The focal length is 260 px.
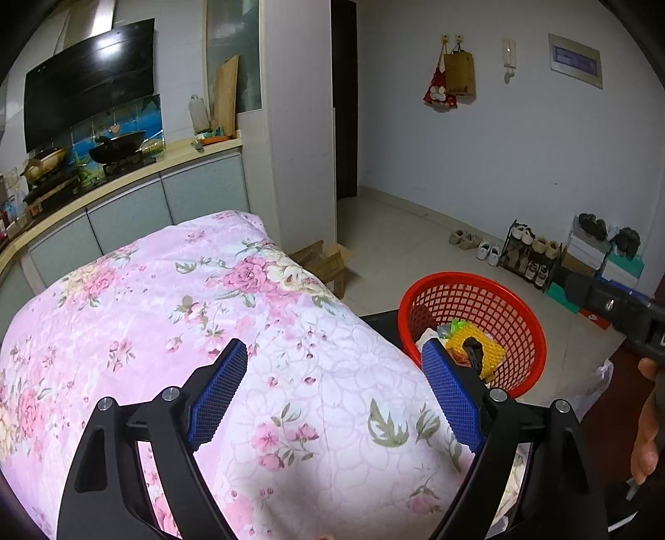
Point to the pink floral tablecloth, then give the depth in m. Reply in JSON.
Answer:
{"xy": [166, 316], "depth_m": 0.260}

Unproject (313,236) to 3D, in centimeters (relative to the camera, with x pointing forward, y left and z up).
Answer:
(119.4, 8.9, 18.9)

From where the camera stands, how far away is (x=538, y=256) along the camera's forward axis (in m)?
1.232

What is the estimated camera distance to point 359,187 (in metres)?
2.477

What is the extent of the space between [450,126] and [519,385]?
1903 mm

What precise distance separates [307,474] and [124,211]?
1.110m

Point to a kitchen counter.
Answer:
(115, 185)

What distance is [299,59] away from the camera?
0.698 meters

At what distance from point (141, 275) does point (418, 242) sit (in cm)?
168.5

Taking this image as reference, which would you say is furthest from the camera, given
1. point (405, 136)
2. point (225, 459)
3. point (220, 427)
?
point (405, 136)

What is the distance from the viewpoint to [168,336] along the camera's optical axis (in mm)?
239

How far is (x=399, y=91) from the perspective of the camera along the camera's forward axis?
5.331 feet

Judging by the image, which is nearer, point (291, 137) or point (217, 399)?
point (217, 399)

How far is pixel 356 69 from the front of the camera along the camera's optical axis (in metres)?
1.730

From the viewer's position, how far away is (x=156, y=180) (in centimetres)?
81.0

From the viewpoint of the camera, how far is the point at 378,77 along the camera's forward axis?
65.62 inches

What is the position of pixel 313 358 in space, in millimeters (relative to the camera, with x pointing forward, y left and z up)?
(223, 17, -74)

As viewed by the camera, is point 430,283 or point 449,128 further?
point 449,128

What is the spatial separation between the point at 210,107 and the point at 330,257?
3.818 feet
